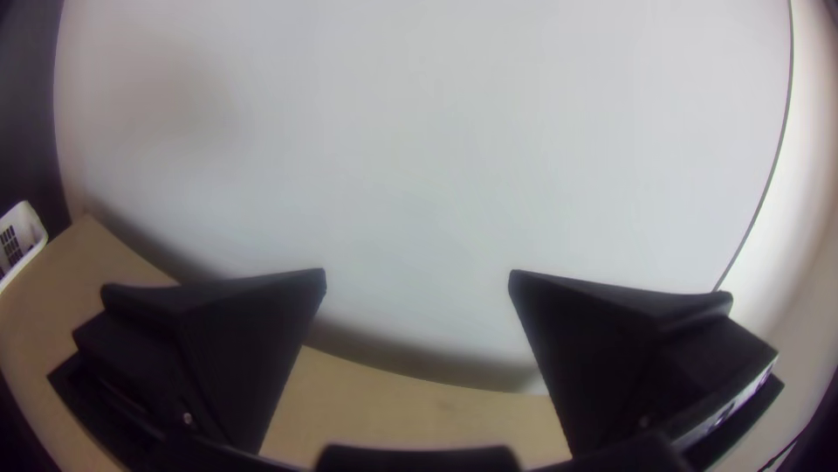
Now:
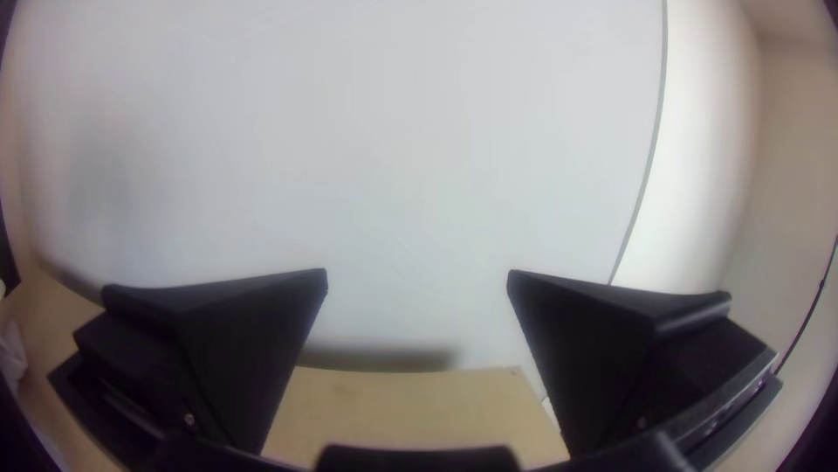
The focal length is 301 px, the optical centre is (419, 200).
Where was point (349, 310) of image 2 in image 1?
[462, 318]
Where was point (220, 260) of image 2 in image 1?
[327, 247]
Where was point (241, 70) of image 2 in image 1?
[394, 34]
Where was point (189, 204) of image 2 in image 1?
[300, 180]
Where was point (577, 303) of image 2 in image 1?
on the gripper
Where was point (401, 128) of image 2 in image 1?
[573, 143]
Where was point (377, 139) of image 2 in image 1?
[547, 149]
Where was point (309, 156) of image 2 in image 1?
[468, 152]
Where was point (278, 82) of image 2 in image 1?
[444, 59]
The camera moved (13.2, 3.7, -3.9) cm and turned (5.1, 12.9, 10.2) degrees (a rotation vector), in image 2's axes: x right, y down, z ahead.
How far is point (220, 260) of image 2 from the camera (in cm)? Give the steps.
Match in image 1: (327, 247)
Lens distortion: too large to triangulate
Estimated depth ≈ 43.9 cm
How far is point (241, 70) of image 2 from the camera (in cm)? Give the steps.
Match in image 1: (394, 34)
Lens distortion: too large to triangulate
Estimated depth ≈ 36.4 cm
